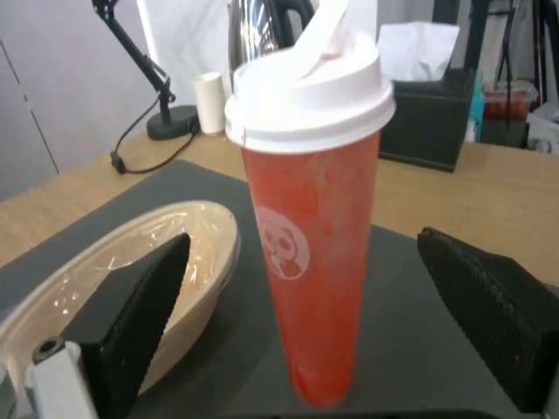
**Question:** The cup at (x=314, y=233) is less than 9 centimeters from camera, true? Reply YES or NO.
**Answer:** NO

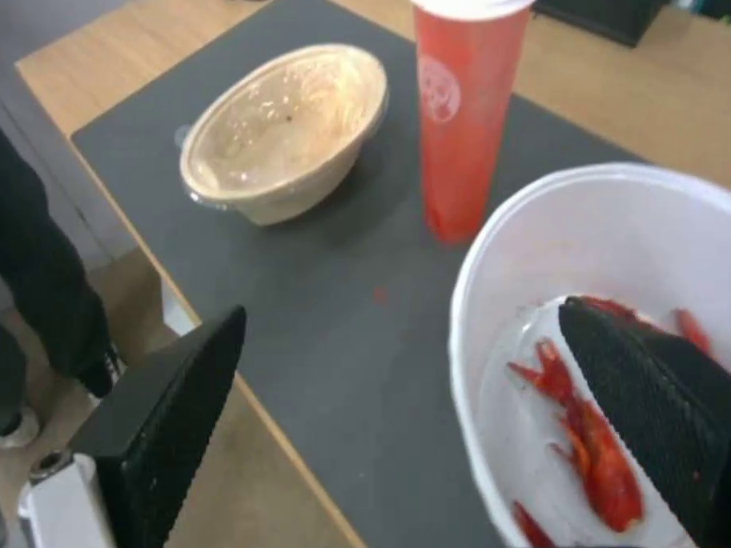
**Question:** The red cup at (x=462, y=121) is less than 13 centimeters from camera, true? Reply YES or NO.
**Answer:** NO

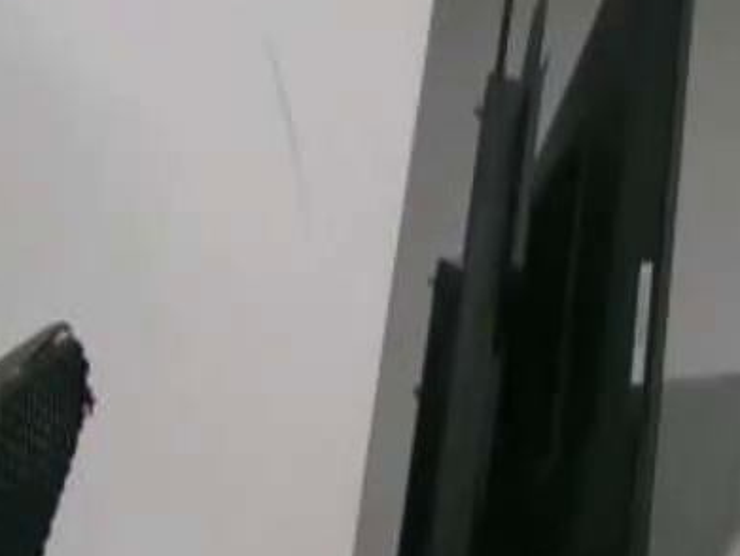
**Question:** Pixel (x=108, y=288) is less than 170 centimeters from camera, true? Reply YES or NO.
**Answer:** YES

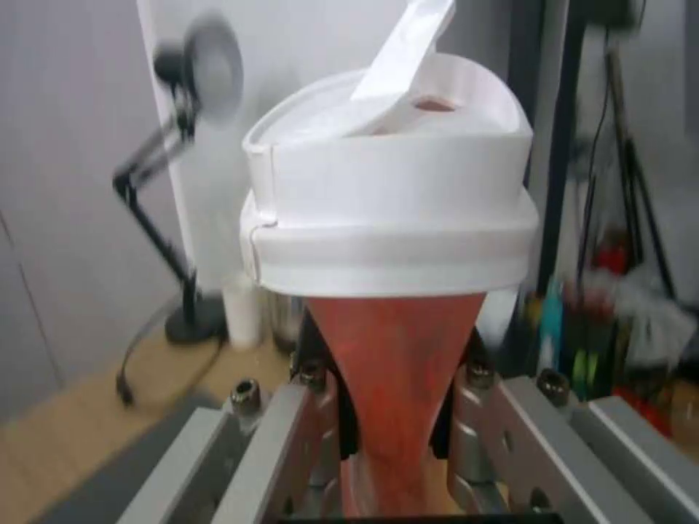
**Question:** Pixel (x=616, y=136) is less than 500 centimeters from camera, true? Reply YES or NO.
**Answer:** YES

